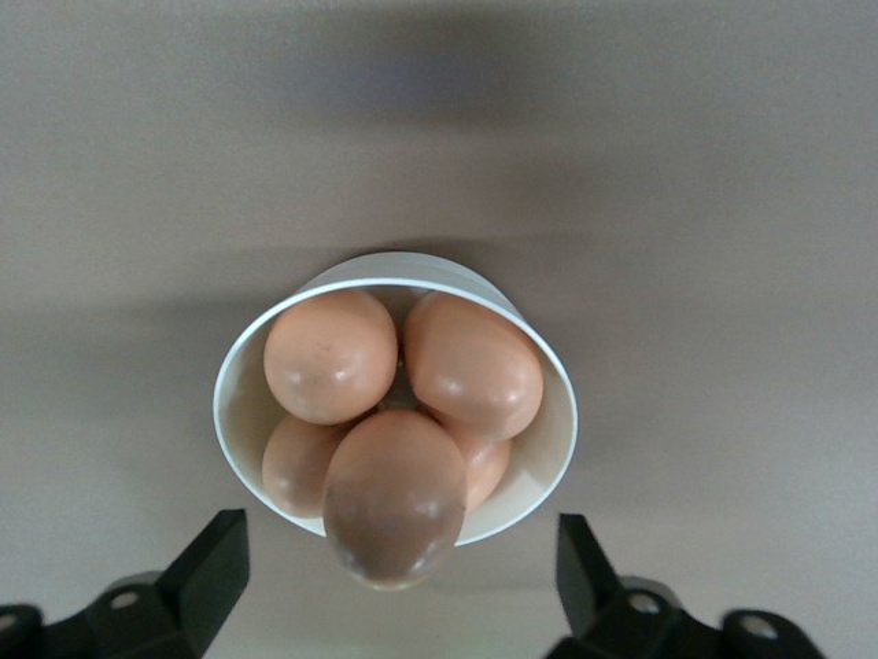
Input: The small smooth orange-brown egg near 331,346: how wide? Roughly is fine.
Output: Looks like 4 cm.
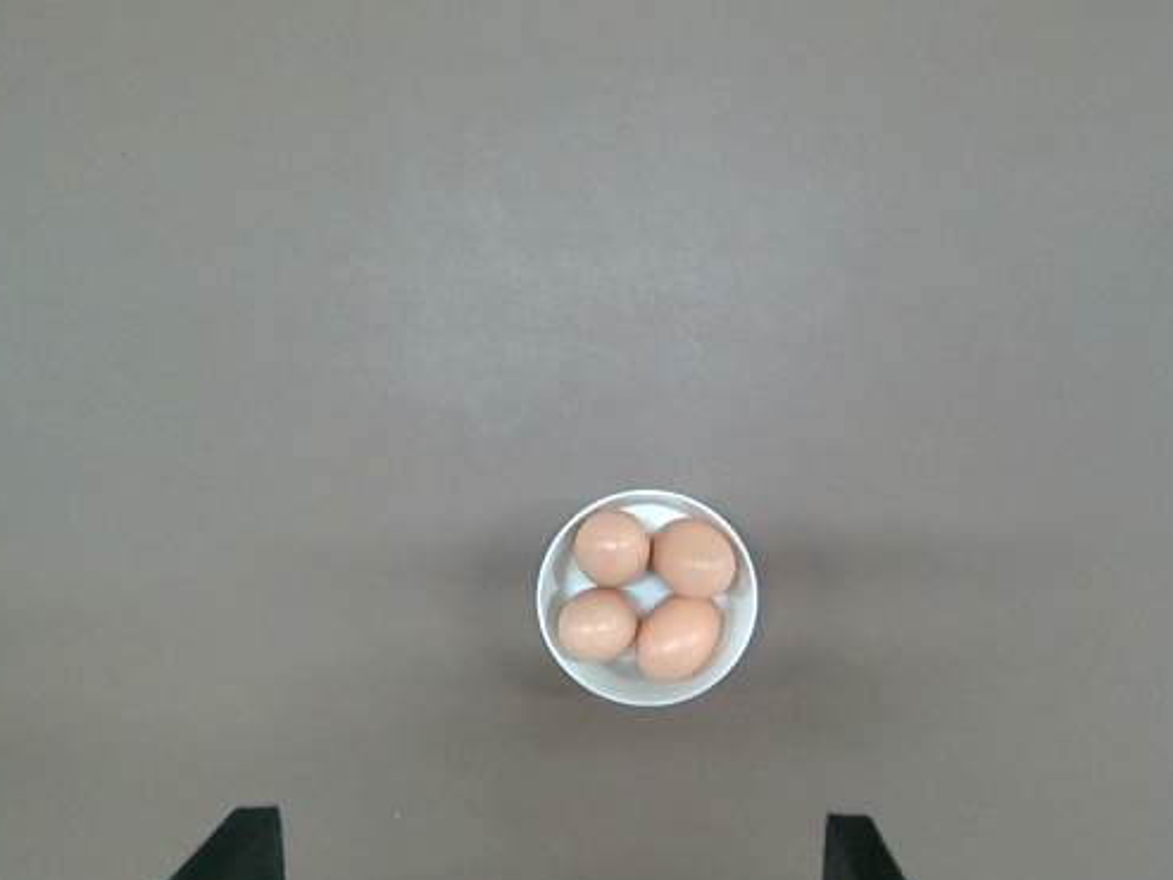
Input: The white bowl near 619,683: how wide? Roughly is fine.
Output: Looks like 12 cm.
